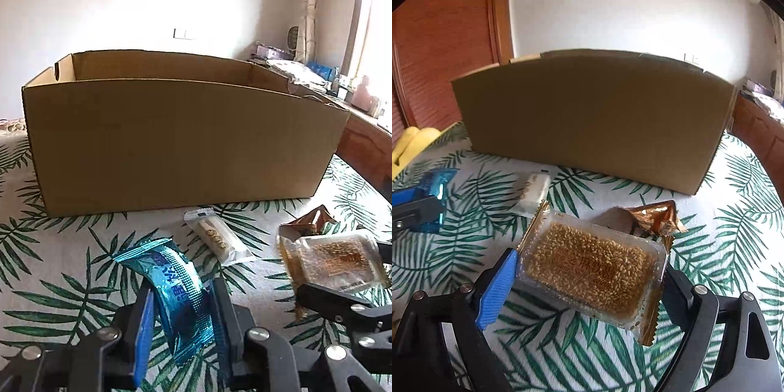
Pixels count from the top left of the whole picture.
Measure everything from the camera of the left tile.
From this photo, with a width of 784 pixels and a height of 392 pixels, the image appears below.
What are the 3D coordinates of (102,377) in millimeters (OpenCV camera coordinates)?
(-25, 49, 53)

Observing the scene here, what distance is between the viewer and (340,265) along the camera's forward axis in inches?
6.37

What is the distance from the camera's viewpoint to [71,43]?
1.450m

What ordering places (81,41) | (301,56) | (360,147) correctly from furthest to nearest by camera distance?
(301,56) > (81,41) > (360,147)

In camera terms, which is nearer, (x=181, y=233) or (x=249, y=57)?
(x=181, y=233)

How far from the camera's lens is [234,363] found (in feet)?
0.209

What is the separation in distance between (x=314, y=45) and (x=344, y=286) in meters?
2.142

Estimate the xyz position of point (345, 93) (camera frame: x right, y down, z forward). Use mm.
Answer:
(1030, -727, 1447)

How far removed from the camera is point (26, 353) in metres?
0.055

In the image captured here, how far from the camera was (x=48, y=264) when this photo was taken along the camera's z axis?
6.52 inches

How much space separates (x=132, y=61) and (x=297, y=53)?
190.8 cm

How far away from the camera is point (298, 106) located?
0.205 m

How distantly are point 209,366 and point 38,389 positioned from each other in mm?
110

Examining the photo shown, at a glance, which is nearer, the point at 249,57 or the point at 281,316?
the point at 281,316

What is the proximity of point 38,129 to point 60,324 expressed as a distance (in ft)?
0.439

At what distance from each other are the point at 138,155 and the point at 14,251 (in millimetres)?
130

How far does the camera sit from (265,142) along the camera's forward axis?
0.221 m

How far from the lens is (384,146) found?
1.006 meters

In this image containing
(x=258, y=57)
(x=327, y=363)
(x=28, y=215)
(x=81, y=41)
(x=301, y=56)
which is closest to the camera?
(x=327, y=363)

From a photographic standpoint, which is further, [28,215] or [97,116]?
[28,215]

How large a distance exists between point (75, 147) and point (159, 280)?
0.123m

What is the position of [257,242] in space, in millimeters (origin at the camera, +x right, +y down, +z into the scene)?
(55, 41, 222)

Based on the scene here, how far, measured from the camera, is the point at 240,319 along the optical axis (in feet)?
0.280
